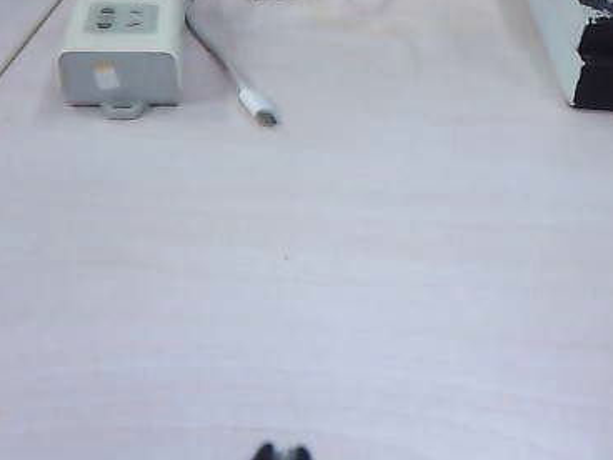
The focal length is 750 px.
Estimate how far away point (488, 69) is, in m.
0.448
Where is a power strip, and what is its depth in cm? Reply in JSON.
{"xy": [119, 60], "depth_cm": 36.1}
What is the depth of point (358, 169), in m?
0.356
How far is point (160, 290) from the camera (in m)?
0.284
